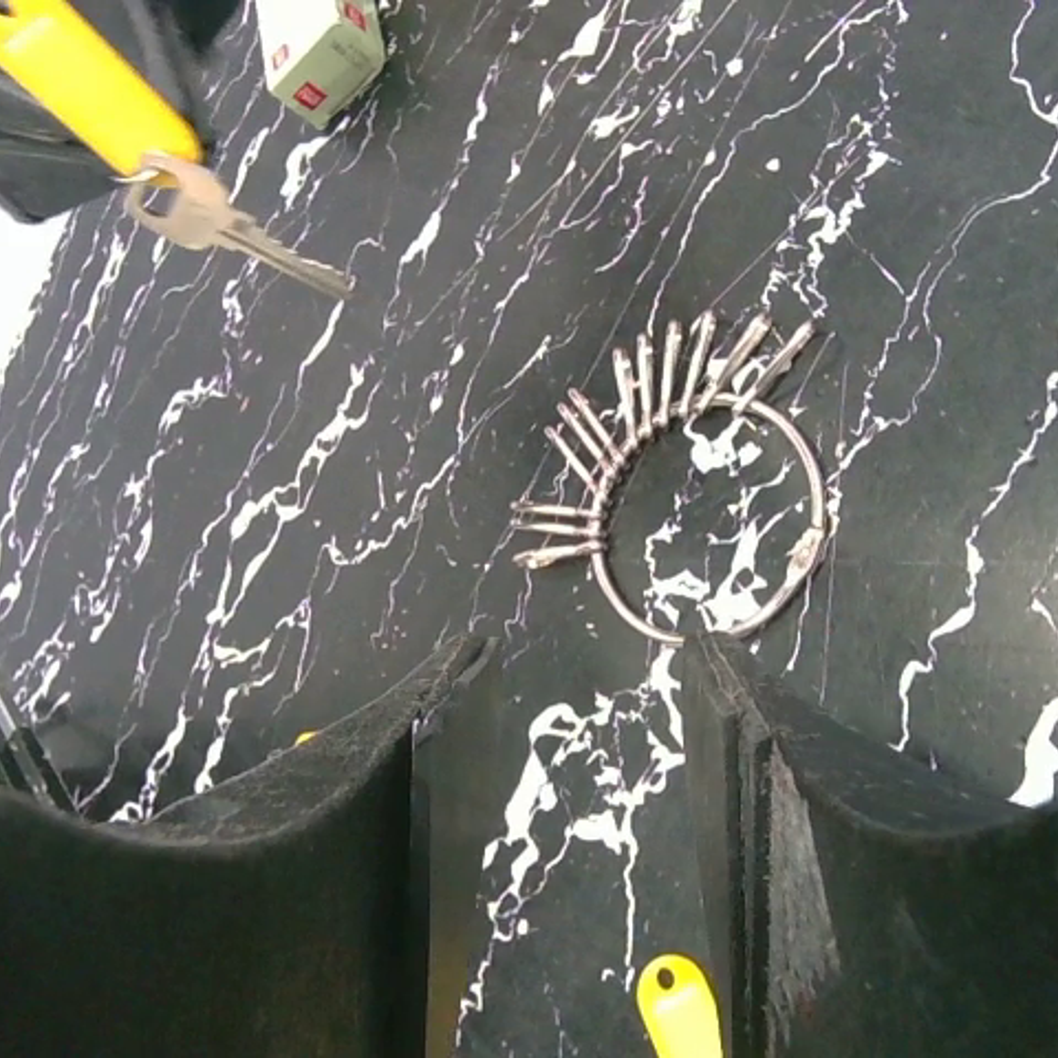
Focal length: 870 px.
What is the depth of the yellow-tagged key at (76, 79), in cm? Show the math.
Real size ≈ 1.8 cm
Edge pixels: (47, 109), (109, 46)
Size in pixels = √((109 - 47)² + (109 - 46)²) = 88 px
Depth = focal length × real size / size in pixels = 870 × 1.8 / 88 = 17.8 cm
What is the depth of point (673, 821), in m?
0.268
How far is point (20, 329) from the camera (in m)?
0.626
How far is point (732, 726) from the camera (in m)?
0.117
